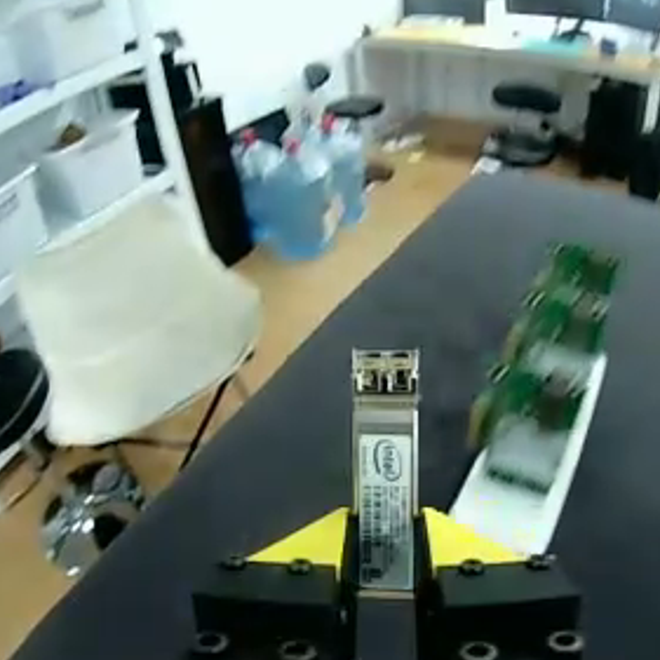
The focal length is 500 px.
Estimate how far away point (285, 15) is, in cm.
220.2
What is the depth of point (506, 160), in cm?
205.5
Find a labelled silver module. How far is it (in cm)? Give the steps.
Pixel: (386, 374)
Edges: (353, 470), (416, 470)
Size in the image = 416 - 353 = 63 px
True size: about 1.4 cm
Distance = focal length * true size / size in the image = 500 * 1.4 / 63 = 11.1 cm
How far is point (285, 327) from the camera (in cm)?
176.2
